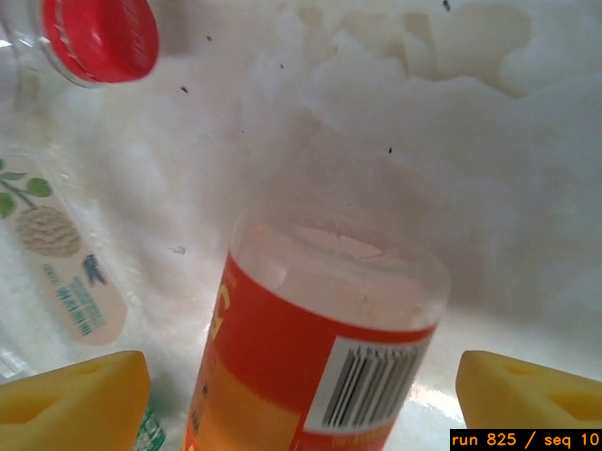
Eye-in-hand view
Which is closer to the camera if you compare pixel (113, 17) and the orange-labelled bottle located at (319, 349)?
the orange-labelled bottle located at (319, 349)
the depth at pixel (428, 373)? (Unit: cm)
13.1 centimetres
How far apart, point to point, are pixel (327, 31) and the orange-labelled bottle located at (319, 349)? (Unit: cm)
10.6 centimetres
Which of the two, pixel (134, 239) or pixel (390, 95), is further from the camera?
pixel (134, 239)
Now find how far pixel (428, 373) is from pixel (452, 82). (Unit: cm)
10.0 centimetres
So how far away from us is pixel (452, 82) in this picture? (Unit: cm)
11.9 centimetres
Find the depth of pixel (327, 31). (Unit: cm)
12.7 centimetres
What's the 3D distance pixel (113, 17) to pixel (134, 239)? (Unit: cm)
8.4 centimetres
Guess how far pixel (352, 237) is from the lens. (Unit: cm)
13.3 centimetres
